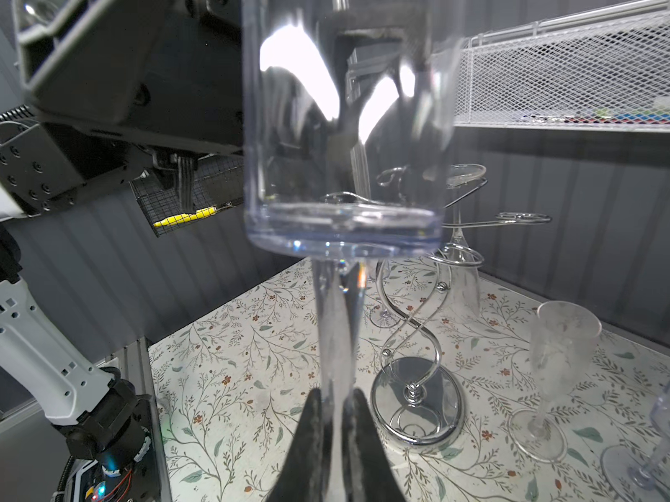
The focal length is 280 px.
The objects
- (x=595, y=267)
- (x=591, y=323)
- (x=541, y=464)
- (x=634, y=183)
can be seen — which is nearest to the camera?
(x=591, y=323)

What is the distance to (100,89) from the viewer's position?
0.072 metres

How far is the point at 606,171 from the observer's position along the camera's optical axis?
0.448 metres

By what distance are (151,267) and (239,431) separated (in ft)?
1.453

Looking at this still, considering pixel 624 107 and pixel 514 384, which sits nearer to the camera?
pixel 624 107

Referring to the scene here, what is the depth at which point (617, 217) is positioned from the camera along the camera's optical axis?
0.462 meters

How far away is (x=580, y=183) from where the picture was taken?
0.483 metres

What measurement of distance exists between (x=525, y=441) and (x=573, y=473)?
0.175ft

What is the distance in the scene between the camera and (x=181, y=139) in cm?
10.7

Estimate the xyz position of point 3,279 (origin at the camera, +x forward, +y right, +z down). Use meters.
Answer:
(0.327, -0.382, 0.031)

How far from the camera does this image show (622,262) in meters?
0.483

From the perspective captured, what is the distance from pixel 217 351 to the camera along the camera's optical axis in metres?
0.653

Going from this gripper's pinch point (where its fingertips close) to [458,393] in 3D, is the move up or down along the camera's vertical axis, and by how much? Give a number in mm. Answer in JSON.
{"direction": "down", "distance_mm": 166}

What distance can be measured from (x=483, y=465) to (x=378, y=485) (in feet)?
1.447

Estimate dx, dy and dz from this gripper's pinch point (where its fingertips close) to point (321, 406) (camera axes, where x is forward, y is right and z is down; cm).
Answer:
(-1.8, -0.3, -0.9)

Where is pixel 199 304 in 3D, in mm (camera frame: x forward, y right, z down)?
(809, -387, 141)

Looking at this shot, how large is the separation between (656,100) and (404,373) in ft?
1.578

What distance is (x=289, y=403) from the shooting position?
1.686ft

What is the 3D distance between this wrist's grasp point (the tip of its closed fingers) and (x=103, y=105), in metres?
0.108

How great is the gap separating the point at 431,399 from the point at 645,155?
466mm

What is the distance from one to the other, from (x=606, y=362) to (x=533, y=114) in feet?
1.302

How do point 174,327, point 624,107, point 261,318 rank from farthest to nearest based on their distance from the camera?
1. point 174,327
2. point 261,318
3. point 624,107

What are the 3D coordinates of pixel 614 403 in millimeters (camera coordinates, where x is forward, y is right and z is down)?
(414, 412, 210)

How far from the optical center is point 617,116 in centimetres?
34.1

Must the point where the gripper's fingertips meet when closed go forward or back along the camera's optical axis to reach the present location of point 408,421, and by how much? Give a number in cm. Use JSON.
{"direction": "forward", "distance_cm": 34.1}

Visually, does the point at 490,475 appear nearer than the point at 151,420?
Yes
